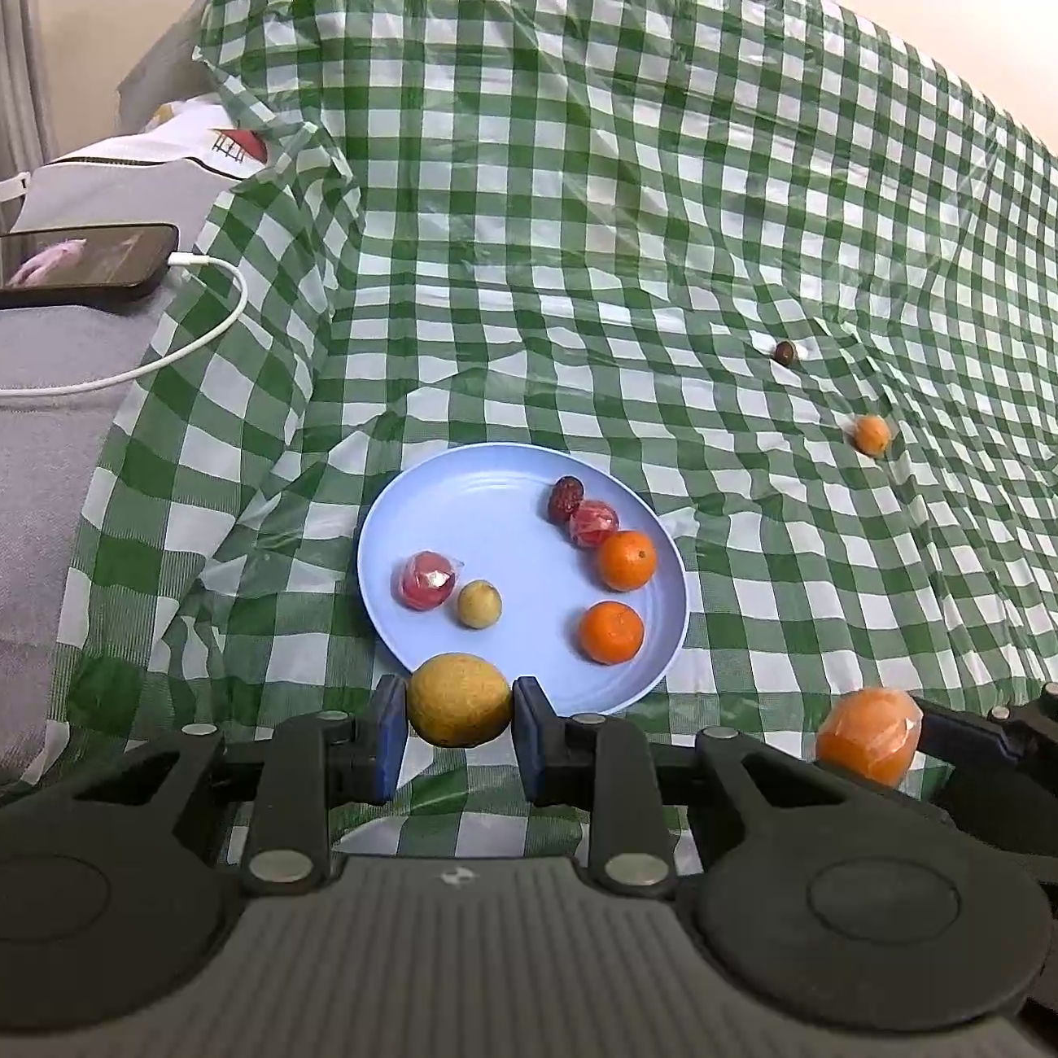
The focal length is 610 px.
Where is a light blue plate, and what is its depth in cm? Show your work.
Position in the image: (473, 504)
Edges: (363, 526), (687, 620)
Size in pixels = √((687 - 363)² + (620 - 526)²) = 337 px
Physical size ≈ 19.9 cm
Distance = focal length × physical size / size in pixels = 610 × 19.9 / 337 = 36.0 cm
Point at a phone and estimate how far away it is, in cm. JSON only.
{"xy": [107, 266], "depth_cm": 25.7}
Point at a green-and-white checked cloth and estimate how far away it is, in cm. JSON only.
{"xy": [545, 222], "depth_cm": 58.9}
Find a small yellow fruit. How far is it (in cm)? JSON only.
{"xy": [460, 699], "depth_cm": 13.6}
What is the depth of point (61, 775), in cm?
15.6
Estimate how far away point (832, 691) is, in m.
0.337
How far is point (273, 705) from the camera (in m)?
0.294
